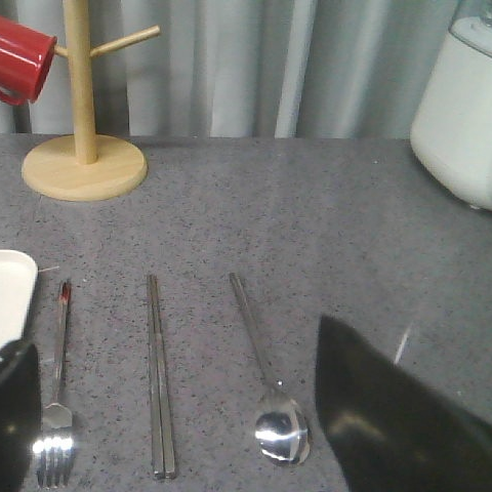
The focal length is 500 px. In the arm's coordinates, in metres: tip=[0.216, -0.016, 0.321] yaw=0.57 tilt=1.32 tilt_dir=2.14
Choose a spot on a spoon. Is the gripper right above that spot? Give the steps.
Spoon: pixel (282, 433)
Spot straight below the gripper: below the picture
Error right in the picture ~ 0.065 m
Error up in the picture ~ 0.126 m
Picture right, in the arm's axes = (cos(yaw), sin(yaw)) = (cos(0.57), sin(0.57)) = (0.842, 0.540)
Picture up, in the arm's axes = (-sin(yaw), cos(yaw)) = (-0.540, 0.842)
Move = error right * picture right + error up * picture up = 0.065 * (0.842, 0.540) + 0.126 * (-0.540, 0.842) = (-0.013, 0.141) m
New position = tip + move = (0.216, -0.016) + (-0.013, 0.141) = (0.203, 0.125) m
Length of the move = sqrt((-0.013)**2 + 0.141**2) = 0.142 m
Lined up (within 0.02 m)? 0.142 >= 0.02, so no
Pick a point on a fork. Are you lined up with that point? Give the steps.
Fork: pixel (54, 446)
Spot straight below the gripper: below the picture
Error right in the picture ~ -0.083 m
Error up in the picture ~ 0.113 m
Picture right, in the arm's axes = (cos(yaw), sin(yaw)) = (cos(0.57), sin(0.57)) = (0.842, 0.540)
Picture up, in the arm's axes = (-sin(yaw), cos(yaw)) = (-0.540, 0.842)
Move = error right * picture right + error up * picture up = -0.083 * (0.842, 0.540) + 0.113 * (-0.540, 0.842) = (-0.131, 0.050) m
New position = tip + move = (0.216, -0.016) + (-0.131, 0.050) = (0.085, 0.034) m
Length of the move = sqrt((-0.131)**2 + 0.050**2) = 0.140 m
Lined up (within 0.02 m)? 0.140 >= 0.02, so no
